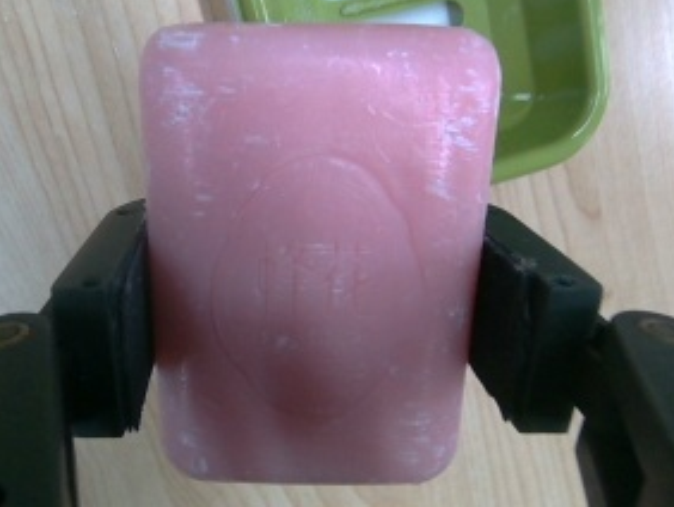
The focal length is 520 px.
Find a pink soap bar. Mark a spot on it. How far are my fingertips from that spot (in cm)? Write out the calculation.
Where the fingertips would meet: at (315, 249), depth ≈ 11.2 cm
Pink soap bar: at (319, 125), depth ≈ 6.1 cm
Forward = object depth - fingertip depth = 6.1 - 11.2 = -5.1 cm
Right of the fingertips ≈ -0.4 cm
Down from the fingertips ≈ -1.8 cm
Straight-line distance = sqrt(forward^2 + right^2 + down^2) = sqrt((-5.1)^2 + (-0.4)^2 + (-1.8)^2) = 5.4 cm
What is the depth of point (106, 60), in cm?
15.2
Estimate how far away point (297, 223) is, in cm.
6.4
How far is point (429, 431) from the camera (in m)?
0.070
